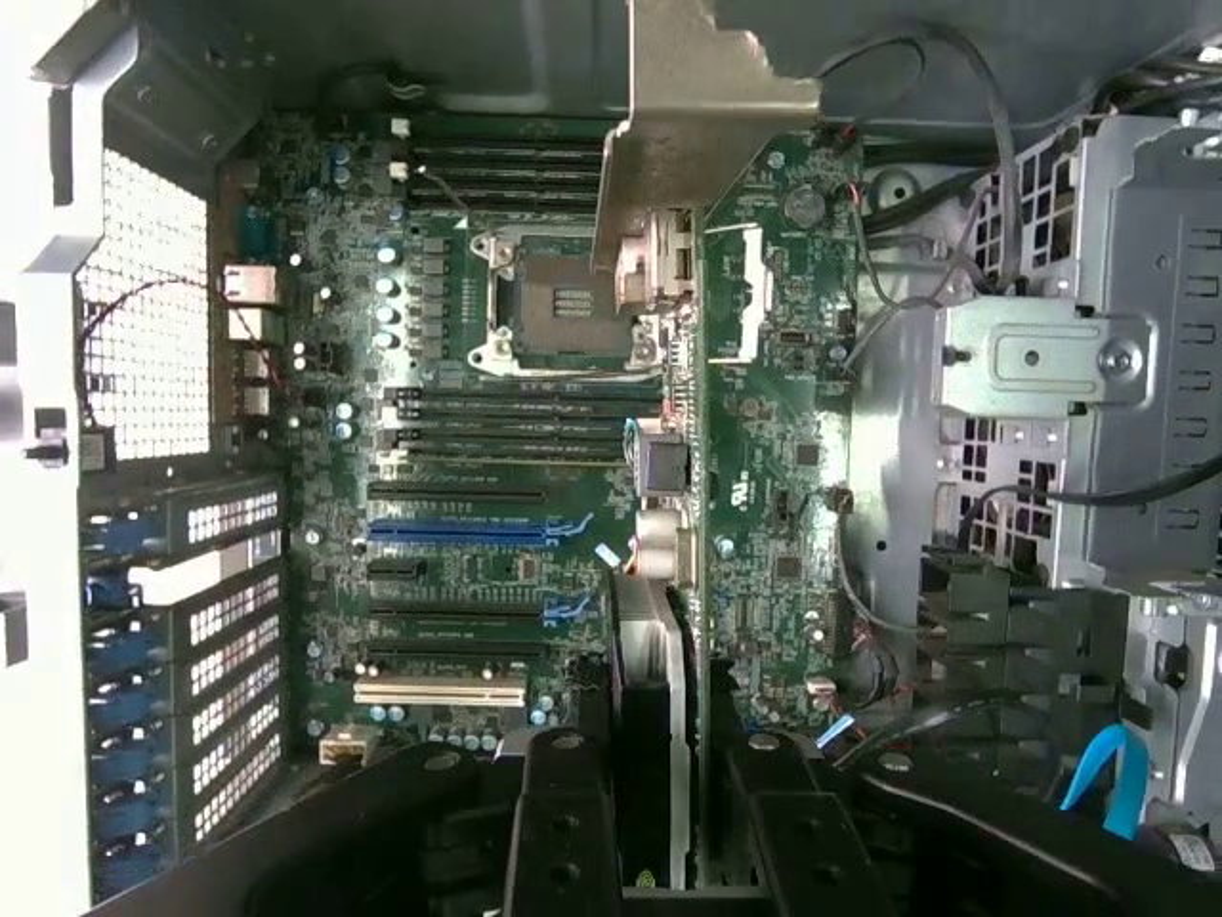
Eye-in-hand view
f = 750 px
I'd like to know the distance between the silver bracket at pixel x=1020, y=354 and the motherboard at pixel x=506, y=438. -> ~23.4 centimetres
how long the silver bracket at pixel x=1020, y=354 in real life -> ~8.7 centimetres
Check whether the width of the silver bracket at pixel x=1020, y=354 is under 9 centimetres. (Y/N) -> Y
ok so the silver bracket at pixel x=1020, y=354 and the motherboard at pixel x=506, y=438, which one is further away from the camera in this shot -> The motherboard
